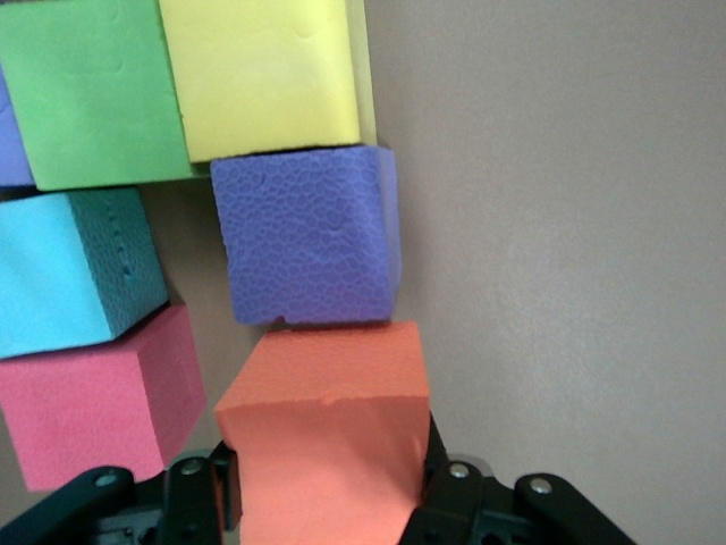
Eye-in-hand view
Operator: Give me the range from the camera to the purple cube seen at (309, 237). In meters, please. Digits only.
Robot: 0.149
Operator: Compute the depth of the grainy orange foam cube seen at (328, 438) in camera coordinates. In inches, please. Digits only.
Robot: 4.6
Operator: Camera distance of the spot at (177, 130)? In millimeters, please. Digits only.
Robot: 144
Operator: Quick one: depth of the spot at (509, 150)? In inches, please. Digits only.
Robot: 7.5
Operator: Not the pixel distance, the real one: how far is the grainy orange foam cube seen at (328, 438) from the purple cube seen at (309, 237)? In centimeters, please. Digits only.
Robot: 6.6
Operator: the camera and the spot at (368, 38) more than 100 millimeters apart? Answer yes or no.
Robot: Yes
